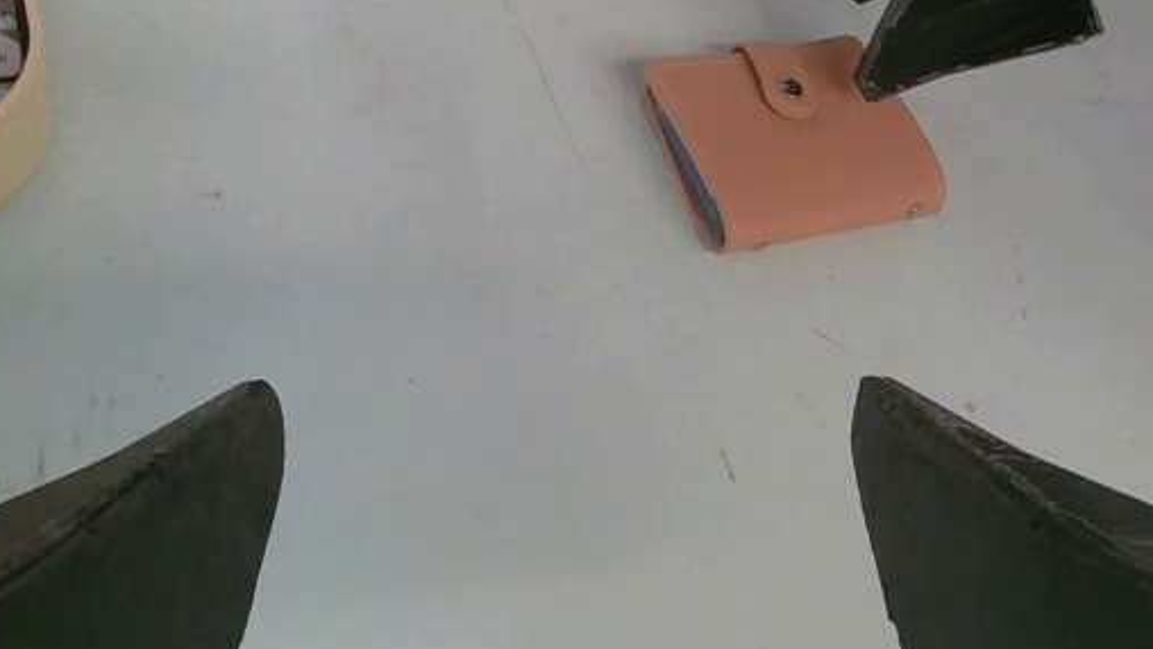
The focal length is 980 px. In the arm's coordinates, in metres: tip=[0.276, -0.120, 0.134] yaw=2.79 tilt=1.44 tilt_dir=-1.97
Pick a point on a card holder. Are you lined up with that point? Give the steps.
Card holder: pixel (802, 159)
Where the gripper would land if it went straight down: (409, 596)
Offset right in the picture ≈ 0.122 m
Offset up in the picture ≈ 0.156 m
Picture right, in the arm's axes = (cos(yaw), sin(yaw)) = (cos(2.79), sin(2.79)) = (-0.939, 0.344)
Picture up, in the arm's axes = (-sin(yaw), cos(yaw)) = (-0.344, -0.939)
Move = offset right × picture right + offset up × picture up = 0.122 × (-0.939, 0.344) + 0.156 × (-0.344, -0.939) = (-0.168, -0.105) m
Target = tip + move = (0.276, -0.120) + (-0.168, -0.105) = (0.108, -0.225) m
Distance to move = √((-0.168)² + (-0.105)²) = 0.198 m
Lined up (within 0.02 m)? 0.198 ≥ 0.02, so no
